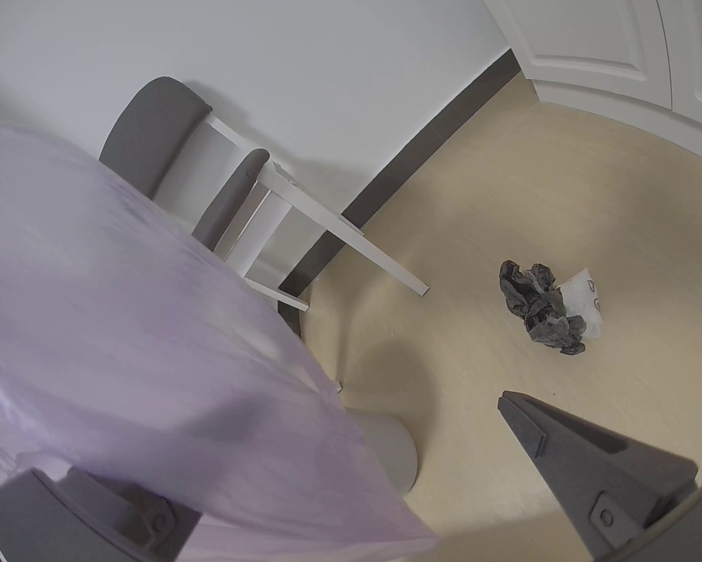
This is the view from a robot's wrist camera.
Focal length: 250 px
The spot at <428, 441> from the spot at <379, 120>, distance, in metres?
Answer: Roughly 0.820 m in a straight line.
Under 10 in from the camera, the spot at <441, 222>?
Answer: No
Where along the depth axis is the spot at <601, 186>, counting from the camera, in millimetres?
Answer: It's about 319 mm away.
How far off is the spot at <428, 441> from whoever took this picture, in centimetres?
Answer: I'd estimate 40.4 cm.
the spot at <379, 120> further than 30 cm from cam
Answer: Yes
